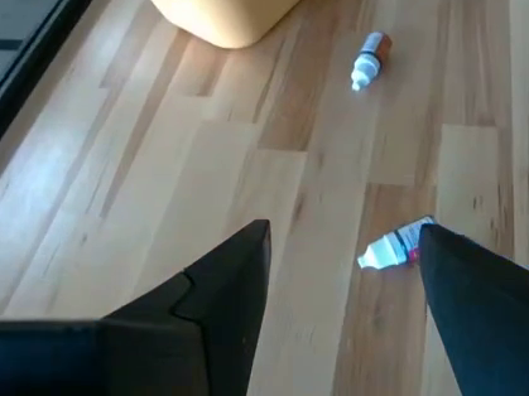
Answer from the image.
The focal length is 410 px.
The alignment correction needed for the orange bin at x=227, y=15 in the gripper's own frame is 7.8 cm to the left and 6.2 cm up.
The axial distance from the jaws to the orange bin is 23.7 cm.
